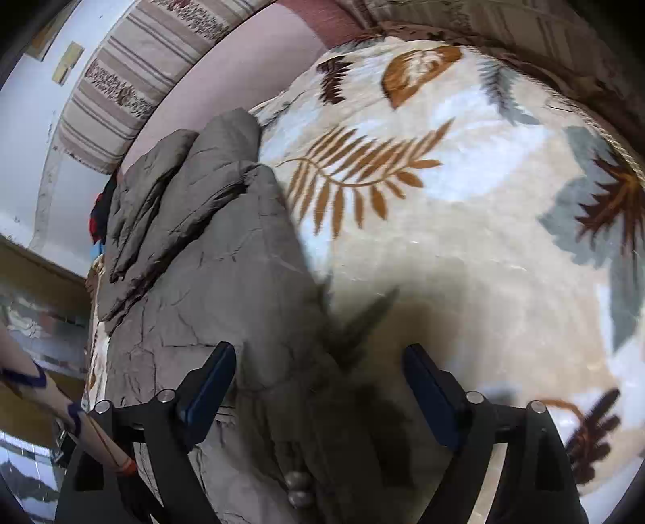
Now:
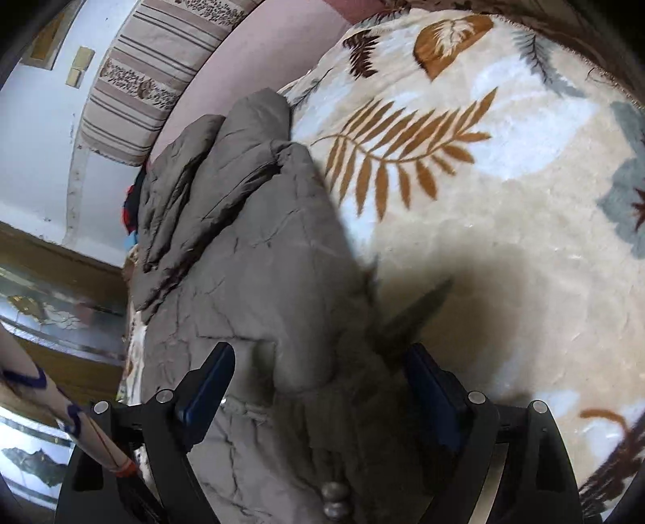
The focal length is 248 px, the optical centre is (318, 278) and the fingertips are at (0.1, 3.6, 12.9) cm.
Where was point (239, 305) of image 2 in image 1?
[204, 316]
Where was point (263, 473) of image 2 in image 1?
[230, 473]
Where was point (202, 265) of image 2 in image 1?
[168, 277]
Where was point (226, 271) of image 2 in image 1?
[192, 284]
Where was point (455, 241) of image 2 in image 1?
[401, 256]
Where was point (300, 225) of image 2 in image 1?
[263, 241]
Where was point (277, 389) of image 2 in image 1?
[240, 391]
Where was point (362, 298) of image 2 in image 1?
[317, 307]
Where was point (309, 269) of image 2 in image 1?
[270, 281]
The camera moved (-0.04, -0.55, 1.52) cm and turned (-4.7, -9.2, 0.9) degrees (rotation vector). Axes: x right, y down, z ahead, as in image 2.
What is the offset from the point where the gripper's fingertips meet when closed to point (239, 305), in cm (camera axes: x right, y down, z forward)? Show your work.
In image 1: (204, 316)
Lens distortion: too large to triangulate
Depth by eye ≈ 17.6 cm
Right of the camera ≈ -5.8 cm
Down from the camera ≈ 2.0 cm
Offset = (right, down, depth) − fingertips = (-5.8, 2.0, 17.6) − (0.1, 3.6, 12.9) = (-5.9, -1.6, 4.7) cm
Would the fingertips close on that exact spot? no
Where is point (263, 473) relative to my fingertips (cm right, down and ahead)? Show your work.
In image 1: (230, 473)
Lens distortion: too large to triangulate
Depth by eye ≈ 11.2 cm
Right of the camera ≈ -3.3 cm
Down from the camera ≈ 11.7 cm
Offset = (right, down, depth) − fingertips = (-3.3, 11.7, 11.2) − (0.1, 3.6, 12.9) = (-3.4, 8.1, -1.7) cm
Would the fingertips close on that exact spot? no
